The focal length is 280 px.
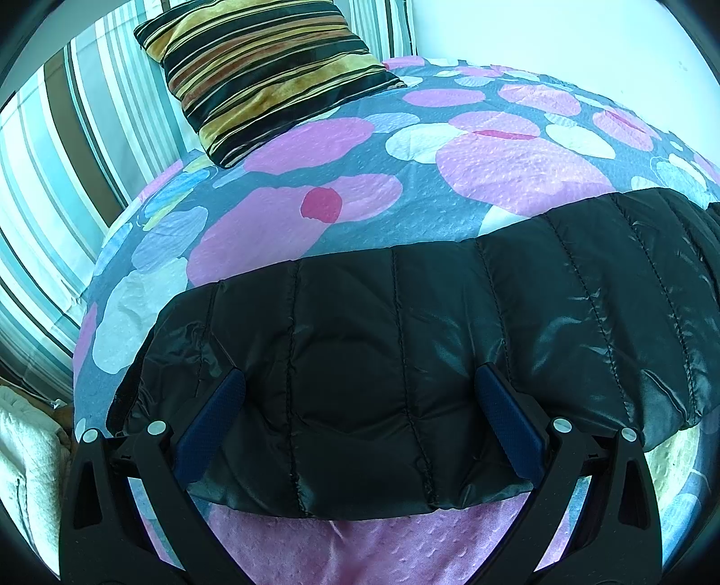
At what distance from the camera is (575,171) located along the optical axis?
0.177m

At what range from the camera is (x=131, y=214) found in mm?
326

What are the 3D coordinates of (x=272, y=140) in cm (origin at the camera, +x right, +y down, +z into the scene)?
(-13.0, -22.0, 35.1)

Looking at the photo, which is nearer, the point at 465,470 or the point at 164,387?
the point at 465,470

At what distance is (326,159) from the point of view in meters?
0.259

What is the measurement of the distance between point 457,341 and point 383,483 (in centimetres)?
5.9

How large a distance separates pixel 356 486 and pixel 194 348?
0.095 m

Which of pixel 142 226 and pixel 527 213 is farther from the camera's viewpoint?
pixel 142 226

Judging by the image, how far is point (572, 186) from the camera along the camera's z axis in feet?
0.535

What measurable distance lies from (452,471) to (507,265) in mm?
92

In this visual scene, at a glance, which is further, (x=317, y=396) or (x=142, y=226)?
(x=142, y=226)

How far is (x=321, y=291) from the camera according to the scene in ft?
0.397

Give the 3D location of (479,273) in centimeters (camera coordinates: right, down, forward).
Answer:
(5.5, -0.8, 11.9)

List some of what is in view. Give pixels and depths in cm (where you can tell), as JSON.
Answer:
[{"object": "striped cushion", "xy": [266, 67], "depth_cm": 32.4}, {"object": "black quilted jacket", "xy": [405, 351], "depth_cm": 10.1}, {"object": "striped curtain", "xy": [59, 179]}, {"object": "bed", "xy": [314, 216], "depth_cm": 18.4}]

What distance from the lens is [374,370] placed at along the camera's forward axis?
9.9cm

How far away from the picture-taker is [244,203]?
8.75 inches

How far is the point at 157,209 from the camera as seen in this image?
294 millimetres

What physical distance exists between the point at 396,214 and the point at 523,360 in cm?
11.6
